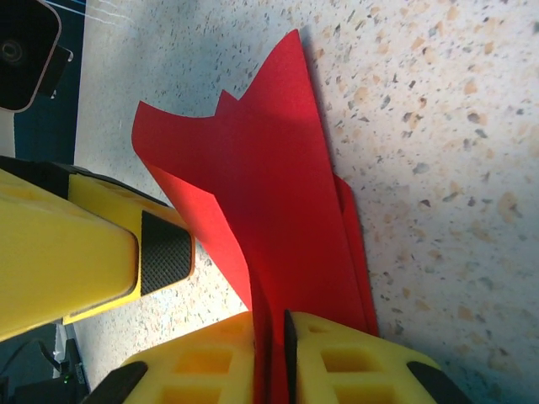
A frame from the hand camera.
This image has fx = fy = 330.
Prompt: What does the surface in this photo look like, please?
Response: It is a pale, speckled surface with brown, tan and grey flecks, like terrazzo or a stone-effect countertop.

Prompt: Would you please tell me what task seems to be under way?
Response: The gripper seems to be handling a folded sheet of red material, perhaps to fold or move it.

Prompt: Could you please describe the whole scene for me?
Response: A gripper with yellow and black jaws is holding a folded piece of thin red material above a pale speckled surface. Another yellow and black object reaches in from the left, close to the red piece. A dark device with what looks like a camera lens is partly visible in the upper left corner.

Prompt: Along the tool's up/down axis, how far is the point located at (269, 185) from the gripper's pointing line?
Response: up: 1.1 inches

